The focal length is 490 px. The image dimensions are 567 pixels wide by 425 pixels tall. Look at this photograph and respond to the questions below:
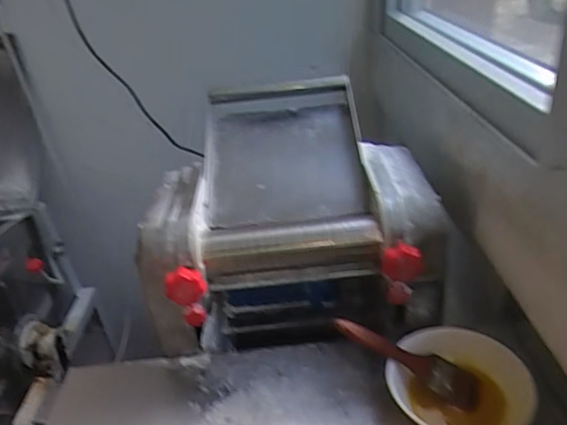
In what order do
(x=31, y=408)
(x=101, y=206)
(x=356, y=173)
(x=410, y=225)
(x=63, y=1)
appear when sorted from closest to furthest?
(x=410, y=225) → (x=356, y=173) → (x=63, y=1) → (x=31, y=408) → (x=101, y=206)

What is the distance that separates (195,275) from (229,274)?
0.072 meters

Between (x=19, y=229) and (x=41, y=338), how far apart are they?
231 millimetres

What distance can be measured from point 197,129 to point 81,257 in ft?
1.951

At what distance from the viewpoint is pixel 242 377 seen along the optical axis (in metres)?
0.615

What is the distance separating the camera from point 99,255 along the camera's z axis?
4.037 ft

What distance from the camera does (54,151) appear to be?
3.606 feet

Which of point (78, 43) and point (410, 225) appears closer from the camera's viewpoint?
point (410, 225)

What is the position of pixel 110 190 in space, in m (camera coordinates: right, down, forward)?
(-0.395, -0.051, 1.111)

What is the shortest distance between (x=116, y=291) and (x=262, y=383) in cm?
76.4

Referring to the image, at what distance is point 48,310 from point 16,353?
19.5 cm

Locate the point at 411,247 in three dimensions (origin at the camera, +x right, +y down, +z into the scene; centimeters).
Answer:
(14.6, 4.0, 55.0)

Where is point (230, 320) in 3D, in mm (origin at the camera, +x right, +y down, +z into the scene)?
(-82, 168, 756)

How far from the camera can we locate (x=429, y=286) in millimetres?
614

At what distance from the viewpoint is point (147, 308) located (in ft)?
4.105

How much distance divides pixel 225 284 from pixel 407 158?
302 mm

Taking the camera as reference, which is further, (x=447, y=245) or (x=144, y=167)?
(x=144, y=167)

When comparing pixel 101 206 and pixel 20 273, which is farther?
pixel 101 206

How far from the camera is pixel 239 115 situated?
78.5 cm

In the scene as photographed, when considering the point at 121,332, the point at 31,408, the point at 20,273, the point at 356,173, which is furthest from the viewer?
the point at 121,332

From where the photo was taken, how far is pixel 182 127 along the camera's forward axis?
0.871 meters

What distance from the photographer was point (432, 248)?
57.9 cm

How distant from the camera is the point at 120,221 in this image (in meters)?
1.156
